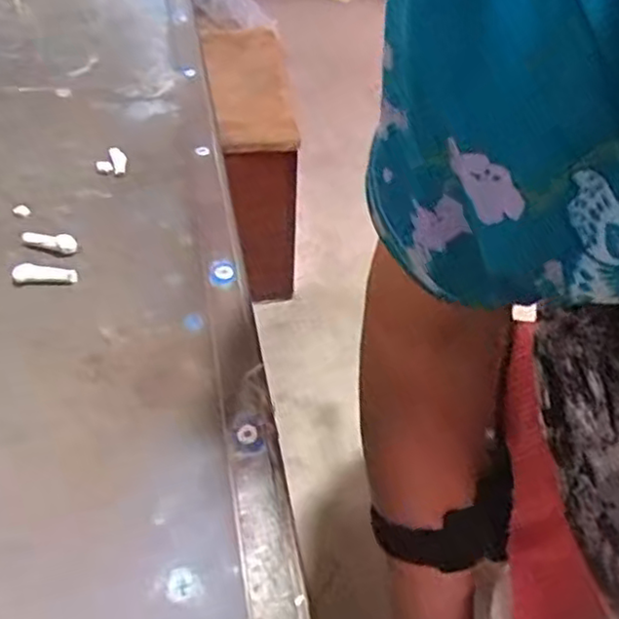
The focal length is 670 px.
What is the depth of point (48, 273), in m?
0.287
